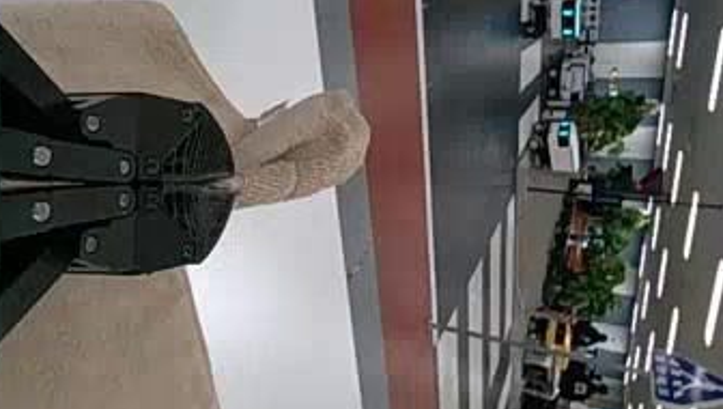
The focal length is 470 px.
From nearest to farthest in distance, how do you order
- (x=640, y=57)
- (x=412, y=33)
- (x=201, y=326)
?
(x=201, y=326)
(x=412, y=33)
(x=640, y=57)

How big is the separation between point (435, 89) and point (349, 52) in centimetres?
116.9

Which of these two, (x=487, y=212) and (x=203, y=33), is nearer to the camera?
(x=203, y=33)

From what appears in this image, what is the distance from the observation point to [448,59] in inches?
139.95

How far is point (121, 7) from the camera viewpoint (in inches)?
13.76

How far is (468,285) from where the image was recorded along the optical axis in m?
4.642

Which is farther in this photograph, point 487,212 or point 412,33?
point 487,212

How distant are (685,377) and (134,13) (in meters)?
3.488

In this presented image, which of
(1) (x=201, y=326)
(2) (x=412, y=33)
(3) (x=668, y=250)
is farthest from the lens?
(3) (x=668, y=250)

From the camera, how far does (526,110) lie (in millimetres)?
6706

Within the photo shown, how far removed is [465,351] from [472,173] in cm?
179.1

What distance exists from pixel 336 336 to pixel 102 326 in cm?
37.7

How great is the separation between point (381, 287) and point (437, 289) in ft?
2.797

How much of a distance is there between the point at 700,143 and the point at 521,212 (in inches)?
135.78

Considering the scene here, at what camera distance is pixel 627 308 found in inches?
480.44

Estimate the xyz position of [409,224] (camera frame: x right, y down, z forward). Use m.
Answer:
(0.348, 0.142, 3.306)

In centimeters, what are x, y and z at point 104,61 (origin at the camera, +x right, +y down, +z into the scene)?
(-18.7, -10.5, 34.5)

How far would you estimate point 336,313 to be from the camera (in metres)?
0.675

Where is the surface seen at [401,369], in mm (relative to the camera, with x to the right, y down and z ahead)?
(314, 1271, 3648)

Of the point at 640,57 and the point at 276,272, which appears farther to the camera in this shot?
the point at 640,57

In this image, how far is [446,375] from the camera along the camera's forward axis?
4171 millimetres

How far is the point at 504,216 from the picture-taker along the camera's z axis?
19.295 feet

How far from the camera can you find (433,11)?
319.9 cm
